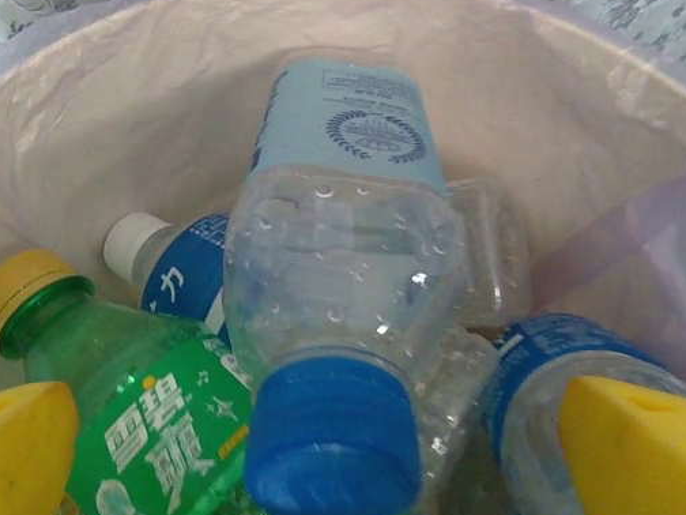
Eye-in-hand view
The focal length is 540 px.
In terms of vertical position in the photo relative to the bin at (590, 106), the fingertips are further down.
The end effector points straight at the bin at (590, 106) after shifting 8.9 centimeters to the right and 2.8 centimeters up.
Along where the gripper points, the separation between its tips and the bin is 10.1 centimeters.
